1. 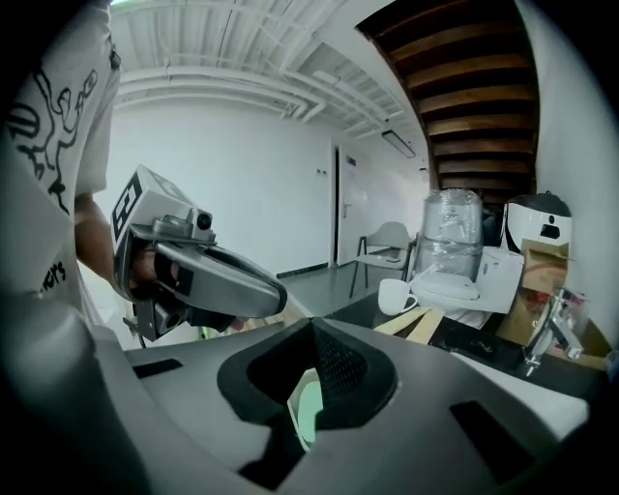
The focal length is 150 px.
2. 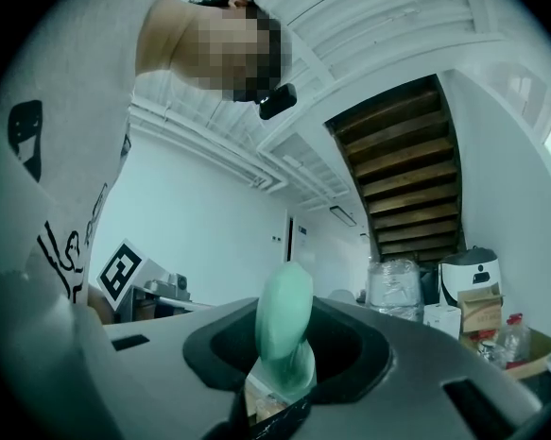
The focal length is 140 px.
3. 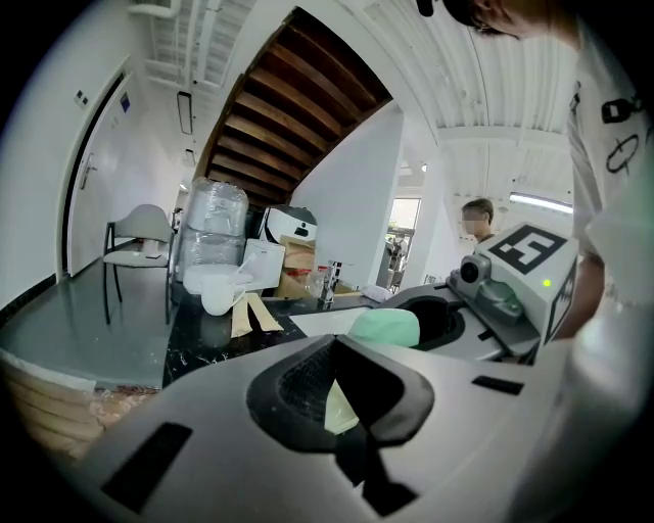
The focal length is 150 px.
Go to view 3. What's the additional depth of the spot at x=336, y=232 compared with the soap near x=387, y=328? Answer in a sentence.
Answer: From the camera, the spot at x=336, y=232 is more distant than the soap near x=387, y=328 by 150 centimetres.
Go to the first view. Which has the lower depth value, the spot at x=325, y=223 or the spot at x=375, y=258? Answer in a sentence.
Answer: From the camera's viewpoint, the closer of the spot at x=325, y=223 and the spot at x=375, y=258 is the spot at x=375, y=258.
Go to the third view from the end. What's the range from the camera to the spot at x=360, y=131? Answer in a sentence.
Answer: The depth of the spot at x=360, y=131 is 209 centimetres.
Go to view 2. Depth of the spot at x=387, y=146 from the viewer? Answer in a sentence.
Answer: The depth of the spot at x=387, y=146 is 118 centimetres.
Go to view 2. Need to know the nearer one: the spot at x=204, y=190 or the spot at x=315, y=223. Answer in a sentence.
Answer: Of the spot at x=204, y=190 and the spot at x=315, y=223, the shallower in depth is the spot at x=204, y=190.
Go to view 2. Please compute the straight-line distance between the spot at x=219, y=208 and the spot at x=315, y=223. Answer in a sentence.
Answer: The distance of the spot at x=219, y=208 from the spot at x=315, y=223 is about 207 centimetres.
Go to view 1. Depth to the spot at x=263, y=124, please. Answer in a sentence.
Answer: The distance from the camera to the spot at x=263, y=124 is 146 centimetres.
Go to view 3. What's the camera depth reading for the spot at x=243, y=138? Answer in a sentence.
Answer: The range from the camera to the spot at x=243, y=138 is 138 centimetres.
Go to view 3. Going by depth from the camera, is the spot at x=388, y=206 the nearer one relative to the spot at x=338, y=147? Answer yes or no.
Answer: Yes
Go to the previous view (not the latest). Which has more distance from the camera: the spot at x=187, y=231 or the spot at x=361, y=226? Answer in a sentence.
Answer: Of the spot at x=361, y=226 and the spot at x=187, y=231, the one farther from the camera is the spot at x=361, y=226.
